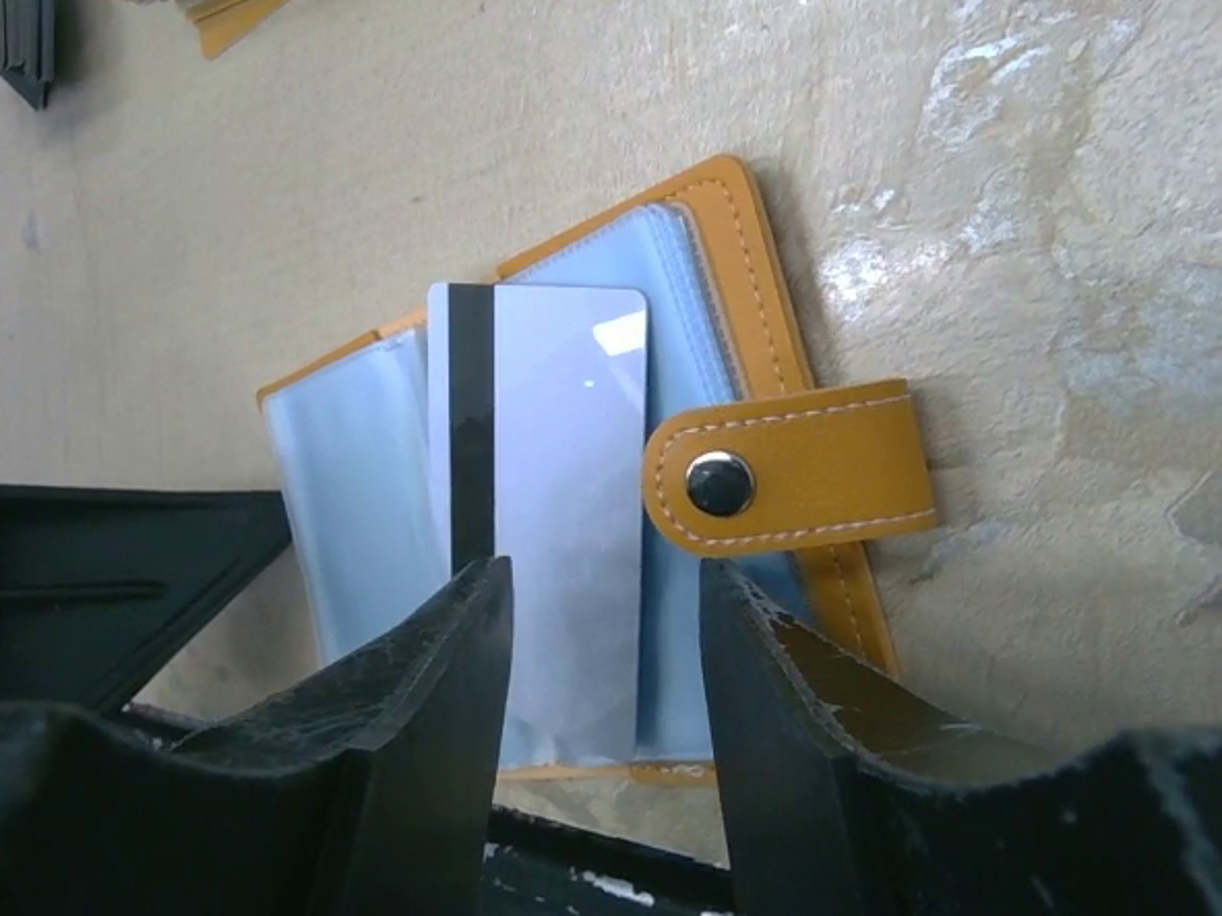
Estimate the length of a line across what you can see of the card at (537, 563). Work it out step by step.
Actual size ≈ 9.4 cm
Endpoints: (537, 286), (537, 761)
Size in pixels = 761 − 286 = 475 px
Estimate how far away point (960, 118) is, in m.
0.124
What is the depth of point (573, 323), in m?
0.155
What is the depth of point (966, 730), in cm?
7.9
